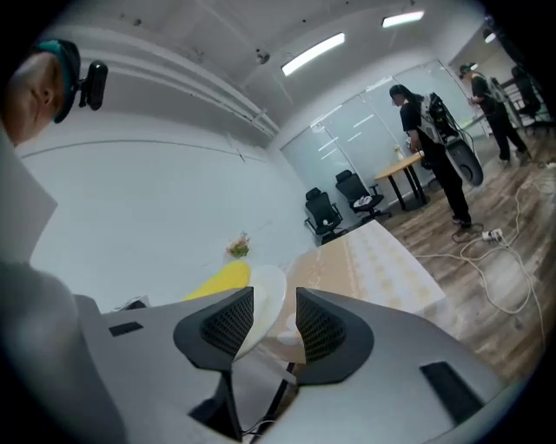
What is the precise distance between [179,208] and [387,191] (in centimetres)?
327.0

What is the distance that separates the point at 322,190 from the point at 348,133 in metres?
1.35

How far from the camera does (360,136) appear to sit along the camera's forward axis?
210.7cm

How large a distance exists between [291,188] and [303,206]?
1.649 feet

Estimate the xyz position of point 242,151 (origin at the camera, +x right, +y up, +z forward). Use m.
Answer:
(-0.541, 1.175, 1.963)

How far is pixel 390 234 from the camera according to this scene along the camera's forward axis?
17.34 inches

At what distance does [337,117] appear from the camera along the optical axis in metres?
2.17

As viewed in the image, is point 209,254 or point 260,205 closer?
point 209,254

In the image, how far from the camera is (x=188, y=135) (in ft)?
3.81

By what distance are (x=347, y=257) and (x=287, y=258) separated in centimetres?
99.8

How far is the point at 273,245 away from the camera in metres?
1.39

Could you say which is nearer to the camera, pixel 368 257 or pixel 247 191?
pixel 368 257

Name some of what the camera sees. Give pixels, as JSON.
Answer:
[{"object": "plate", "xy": [265, 300]}]

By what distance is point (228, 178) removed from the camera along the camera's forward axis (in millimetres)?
1356

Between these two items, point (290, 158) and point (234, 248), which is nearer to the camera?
point (234, 248)

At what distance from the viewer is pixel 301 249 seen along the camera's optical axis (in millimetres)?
1844

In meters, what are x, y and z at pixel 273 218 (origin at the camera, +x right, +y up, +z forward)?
(-0.034, 0.048, 1.660)

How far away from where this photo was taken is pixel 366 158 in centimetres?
218.8
